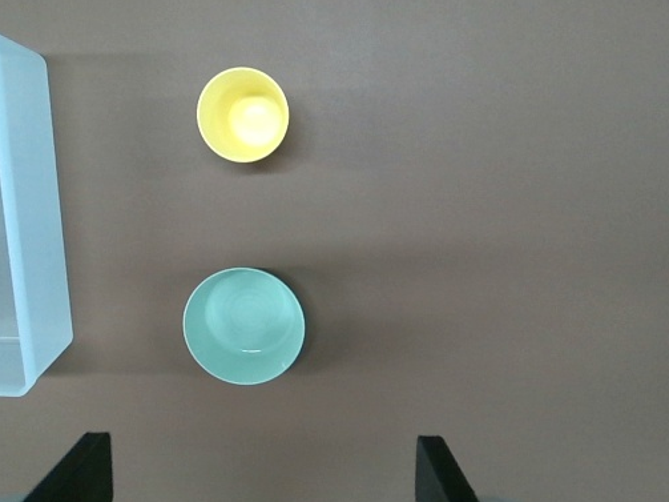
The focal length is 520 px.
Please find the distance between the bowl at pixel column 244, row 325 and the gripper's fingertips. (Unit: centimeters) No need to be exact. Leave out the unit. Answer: 39
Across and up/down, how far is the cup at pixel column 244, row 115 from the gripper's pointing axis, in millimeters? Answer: left by 45; up by 162
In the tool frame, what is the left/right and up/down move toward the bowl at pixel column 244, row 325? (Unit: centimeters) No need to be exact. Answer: left by 5; down by 5
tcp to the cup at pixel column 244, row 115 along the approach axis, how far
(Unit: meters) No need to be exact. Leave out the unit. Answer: 0.36
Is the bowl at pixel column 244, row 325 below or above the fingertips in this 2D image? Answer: above
